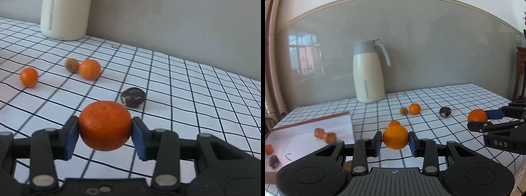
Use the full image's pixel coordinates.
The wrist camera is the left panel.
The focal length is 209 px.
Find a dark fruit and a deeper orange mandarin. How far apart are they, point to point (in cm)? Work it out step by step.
Dark fruit: at (133, 97), depth ≈ 31.5 cm
Deeper orange mandarin: at (105, 124), depth ≈ 13.0 cm
Offset across the image ≈ 4.3 cm
Depth offset = 31.5 - 13.0 = 18.5 cm
Straight-line distance = √(offset across the image² + depth offset²) = √(4.3² + 18.5²) = 19.0 cm
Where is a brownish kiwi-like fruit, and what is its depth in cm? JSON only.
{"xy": [71, 64], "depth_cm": 39.1}
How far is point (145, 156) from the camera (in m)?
0.099
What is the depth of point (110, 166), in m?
0.215
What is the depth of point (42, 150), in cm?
7.7
